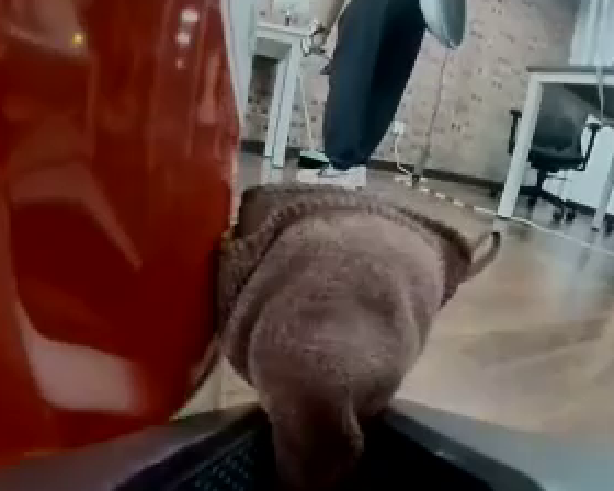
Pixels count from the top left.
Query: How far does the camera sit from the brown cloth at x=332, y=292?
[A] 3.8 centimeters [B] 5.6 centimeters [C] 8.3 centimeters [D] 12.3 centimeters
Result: C
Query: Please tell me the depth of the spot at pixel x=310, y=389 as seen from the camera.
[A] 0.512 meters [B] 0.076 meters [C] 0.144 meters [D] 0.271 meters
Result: B
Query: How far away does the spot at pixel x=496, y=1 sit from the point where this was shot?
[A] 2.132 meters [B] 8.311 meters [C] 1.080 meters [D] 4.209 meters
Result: A
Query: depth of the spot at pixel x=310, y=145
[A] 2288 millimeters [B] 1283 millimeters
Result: A
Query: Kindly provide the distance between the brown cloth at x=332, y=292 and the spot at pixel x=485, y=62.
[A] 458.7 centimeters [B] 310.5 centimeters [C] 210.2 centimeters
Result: B
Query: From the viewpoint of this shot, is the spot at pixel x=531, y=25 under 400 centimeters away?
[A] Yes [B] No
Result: A
